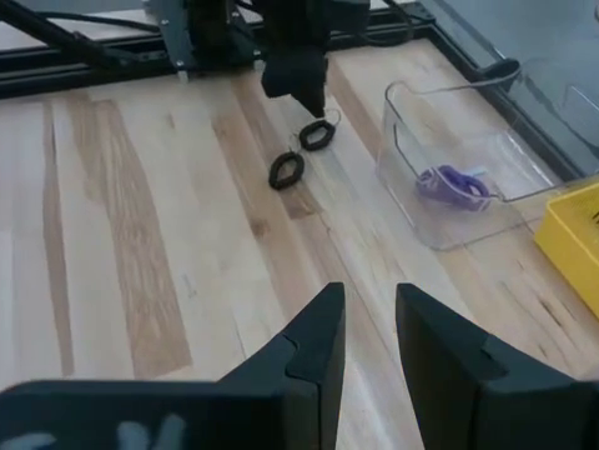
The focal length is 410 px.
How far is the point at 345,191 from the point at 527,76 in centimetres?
35.0

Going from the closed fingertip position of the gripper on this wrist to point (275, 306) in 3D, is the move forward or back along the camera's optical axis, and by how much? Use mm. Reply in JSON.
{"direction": "forward", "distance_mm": 275}

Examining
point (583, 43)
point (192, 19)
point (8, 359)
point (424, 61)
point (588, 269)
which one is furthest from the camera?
point (583, 43)

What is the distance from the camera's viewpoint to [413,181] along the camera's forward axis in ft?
1.588

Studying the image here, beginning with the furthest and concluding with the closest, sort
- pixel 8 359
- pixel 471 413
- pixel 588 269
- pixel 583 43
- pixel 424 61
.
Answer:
1. pixel 583 43
2. pixel 424 61
3. pixel 588 269
4. pixel 8 359
5. pixel 471 413

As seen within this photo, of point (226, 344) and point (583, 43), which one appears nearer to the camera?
point (226, 344)

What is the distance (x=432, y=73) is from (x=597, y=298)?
0.403 meters

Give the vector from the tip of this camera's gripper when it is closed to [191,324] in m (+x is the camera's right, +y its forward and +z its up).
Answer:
(-0.115, 0.262, -0.069)

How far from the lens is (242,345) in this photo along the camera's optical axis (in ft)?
1.183

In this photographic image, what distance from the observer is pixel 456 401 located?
0.216ft

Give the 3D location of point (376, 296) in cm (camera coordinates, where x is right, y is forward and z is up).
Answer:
(7.6, 39.3, -7.0)

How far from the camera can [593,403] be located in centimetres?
3.5

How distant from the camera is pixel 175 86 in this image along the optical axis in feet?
1.838

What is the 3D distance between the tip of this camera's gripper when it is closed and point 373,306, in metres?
0.290

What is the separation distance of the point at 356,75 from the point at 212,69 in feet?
0.679

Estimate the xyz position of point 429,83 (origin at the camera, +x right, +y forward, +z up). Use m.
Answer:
(0.199, 0.604, 0.216)

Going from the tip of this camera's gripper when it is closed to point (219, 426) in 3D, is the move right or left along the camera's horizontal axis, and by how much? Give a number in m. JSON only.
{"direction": "left", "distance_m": 0.027}

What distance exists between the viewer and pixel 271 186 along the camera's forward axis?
1.529ft

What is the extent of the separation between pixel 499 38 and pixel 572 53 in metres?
0.456

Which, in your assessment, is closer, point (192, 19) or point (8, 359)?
point (8, 359)

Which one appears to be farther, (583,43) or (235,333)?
(583,43)

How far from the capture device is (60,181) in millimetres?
455

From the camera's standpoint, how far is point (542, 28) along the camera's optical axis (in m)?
2.477

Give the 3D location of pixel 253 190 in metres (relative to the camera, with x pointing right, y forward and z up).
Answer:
(-0.050, 0.463, 0.038)

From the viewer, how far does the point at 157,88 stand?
55.6 cm

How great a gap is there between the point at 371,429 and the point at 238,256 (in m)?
0.199

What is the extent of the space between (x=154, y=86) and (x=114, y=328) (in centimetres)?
33.6
